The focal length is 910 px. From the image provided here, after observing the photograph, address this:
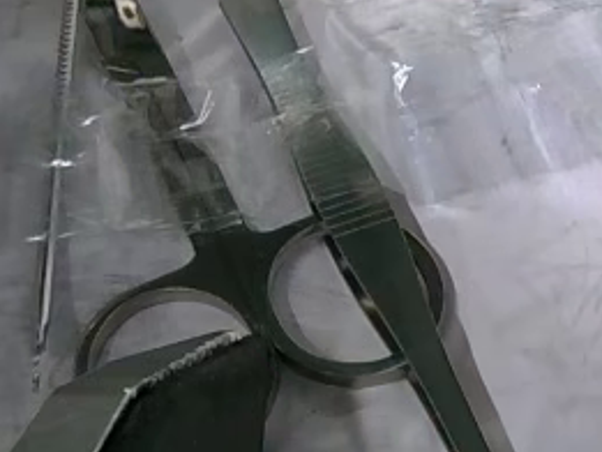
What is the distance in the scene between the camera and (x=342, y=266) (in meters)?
0.111

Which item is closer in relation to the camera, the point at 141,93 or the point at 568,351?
the point at 568,351

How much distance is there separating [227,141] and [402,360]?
43 mm

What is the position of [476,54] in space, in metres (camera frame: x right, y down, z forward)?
(0.026, -0.025, 0.133)

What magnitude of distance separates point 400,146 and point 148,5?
0.056 meters

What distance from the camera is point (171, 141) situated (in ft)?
0.416

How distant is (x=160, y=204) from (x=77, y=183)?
11 millimetres

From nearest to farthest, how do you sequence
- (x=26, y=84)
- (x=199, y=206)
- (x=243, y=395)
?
(x=243, y=395), (x=199, y=206), (x=26, y=84)

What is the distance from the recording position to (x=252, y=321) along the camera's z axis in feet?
0.350

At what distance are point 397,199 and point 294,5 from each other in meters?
0.047

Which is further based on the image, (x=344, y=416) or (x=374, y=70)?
(x=374, y=70)

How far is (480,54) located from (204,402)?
0.070 m

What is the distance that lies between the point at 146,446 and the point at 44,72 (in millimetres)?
82

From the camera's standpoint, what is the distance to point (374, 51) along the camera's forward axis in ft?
0.449

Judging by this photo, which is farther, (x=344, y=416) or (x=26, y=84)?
(x=26, y=84)

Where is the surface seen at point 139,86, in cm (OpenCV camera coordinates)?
(-2.2, -2.0, 13.7)

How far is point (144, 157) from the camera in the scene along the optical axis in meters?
0.125

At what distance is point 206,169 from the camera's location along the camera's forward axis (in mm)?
124

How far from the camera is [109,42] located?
14.8 centimetres

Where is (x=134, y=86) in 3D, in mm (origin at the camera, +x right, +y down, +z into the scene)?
(-23, -20, 138)

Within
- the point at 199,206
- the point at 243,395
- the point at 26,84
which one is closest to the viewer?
the point at 243,395

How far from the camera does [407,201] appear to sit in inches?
4.54

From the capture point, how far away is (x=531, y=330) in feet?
0.328
